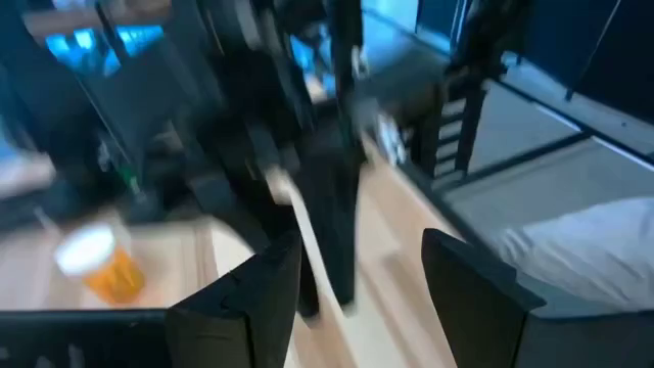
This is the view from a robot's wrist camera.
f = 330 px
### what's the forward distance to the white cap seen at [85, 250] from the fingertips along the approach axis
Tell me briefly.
15.3 cm from the fingertips.

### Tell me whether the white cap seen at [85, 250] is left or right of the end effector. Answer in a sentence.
Pretty sure it's left.

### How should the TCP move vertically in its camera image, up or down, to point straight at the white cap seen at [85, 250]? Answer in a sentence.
Head down to aim at the white cap seen at [85, 250].

